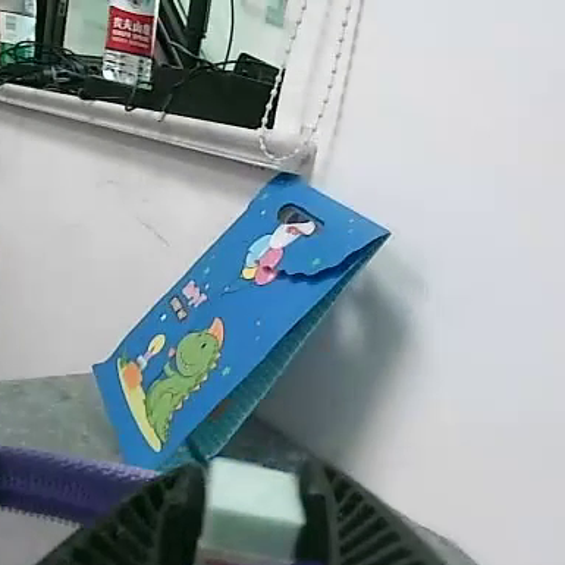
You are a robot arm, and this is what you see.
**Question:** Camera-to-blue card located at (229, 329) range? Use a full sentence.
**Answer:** The range from the camera to the blue card located at (229, 329) is 48.9cm.

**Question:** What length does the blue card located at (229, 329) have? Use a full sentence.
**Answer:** Taking its longest dimension, the blue card located at (229, 329) measures about 25.4cm.

